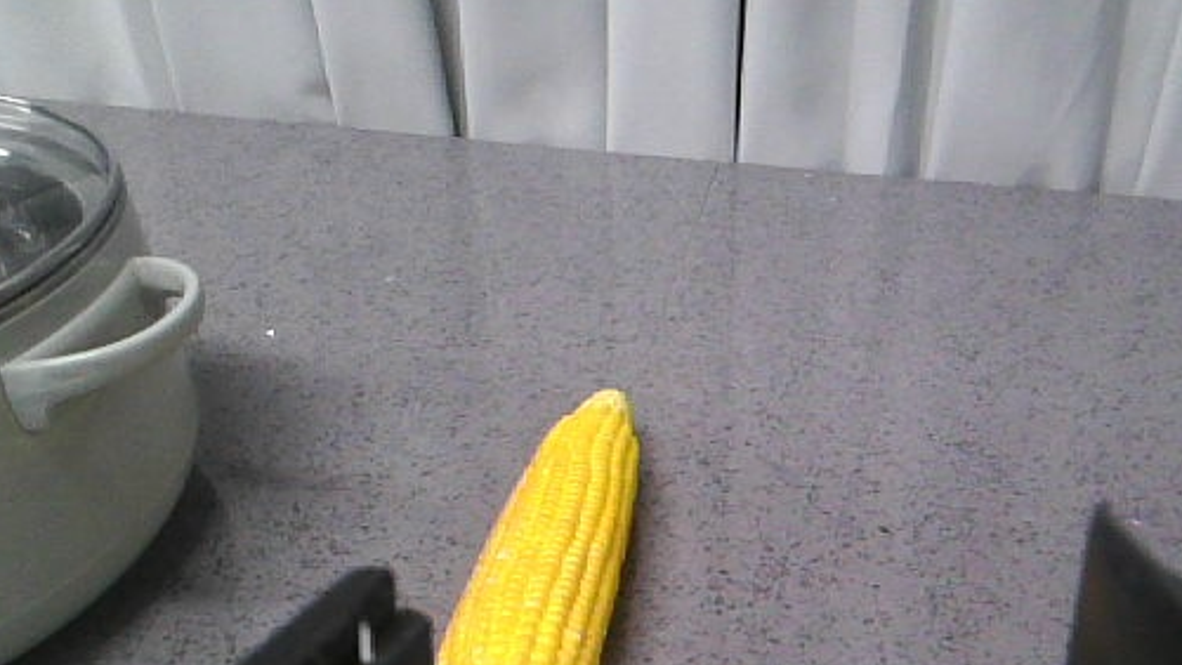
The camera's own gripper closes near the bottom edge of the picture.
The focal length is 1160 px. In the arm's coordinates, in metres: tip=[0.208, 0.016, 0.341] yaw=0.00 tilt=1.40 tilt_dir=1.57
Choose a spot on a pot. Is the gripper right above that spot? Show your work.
Pot: pixel (86, 411)
Spot straight below the gripper: below the picture
Error right in the picture ≈ -0.213 m
Error up in the picture ≈ 0.231 m
Picture right, in the arm's axes = (cos(yaw), sin(yaw)) = (cos(0.00), sin(0.00)) = (1.000, 0.000)
Picture up, in the arm's axes = (-sin(yaw), cos(yaw)) = (0.000, 1.000)
Move = error right × picture right + error up × picture up = -0.213 × (1.000, 0.000) + 0.231 × (0.000, 1.000) = (-0.213, 0.231) m
Goal = tip + move = (0.208, 0.016) + (-0.213, 0.231) = (-0.005, 0.247) m
Length of the move = √((-0.213)² + 0.231²) = 0.314 m
Lined up (within 0.02 m)? 0.314 ≥ 0.02, so no
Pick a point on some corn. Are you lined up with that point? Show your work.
Corn: pixel (522, 647)
Spot straight below the gripper: below the picture
Error right in the picture ≈ -0.067 m
Error up in the picture ≈ 0.178 m
Picture right, in the arm's axes = (cos(yaw), sin(yaw)) = (cos(0.00), sin(0.00)) = (1.000, 0.000)
Picture up, in the arm's axes = (-sin(yaw), cos(yaw)) = (0.000, 1.000)
Move = error right × picture right + error up × picture up = -0.067 × (1.000, 0.000) + 0.178 × (0.000, 1.000) = (-0.067, 0.178) m
Goal = tip + move = (0.208, 0.016) + (-0.067, 0.178) = (0.141, 0.194) m
Length of the move = √((-0.067)² + 0.178²) = 0.190 m
Lined up (within 0.02 m)? 0.190 ≥ 0.02, so no
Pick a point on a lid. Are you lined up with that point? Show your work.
Lid: pixel (46, 175)
Spot straight below the gripper: below the picture
Error right in the picture ≈ -0.266 m
Error up in the picture ≈ 0.336 m
Picture right, in the arm's axes = (cos(yaw), sin(yaw)) = (cos(0.00), sin(0.00)) = (1.000, 0.000)
Picture up, in the arm's axes = (-sin(yaw), cos(yaw)) = (0.000, 1.000)
Move = error right × picture right + error up × picture up = -0.266 × (1.000, 0.000) + 0.336 × (0.000, 1.000) = (-0.266, 0.336) m
Goal = tip + move = (0.208, 0.016) + (-0.266, 0.336) = (-0.058, 0.352) m
Length of the move = √((-0.266)² + 0.336²) = 0.429 m
Lined up (within 0.02 m)? 0.429 ≥ 0.02, so no
